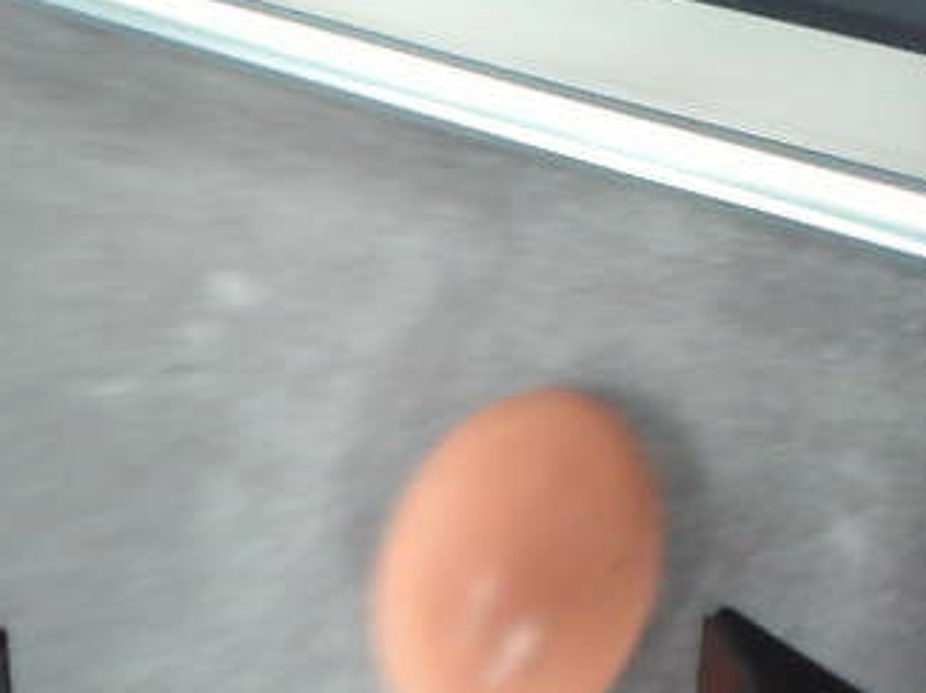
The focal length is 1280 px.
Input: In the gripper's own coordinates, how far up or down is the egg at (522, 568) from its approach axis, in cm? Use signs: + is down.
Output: 2.7
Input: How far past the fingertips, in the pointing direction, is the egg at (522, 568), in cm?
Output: 6.1
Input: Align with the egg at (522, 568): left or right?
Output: right
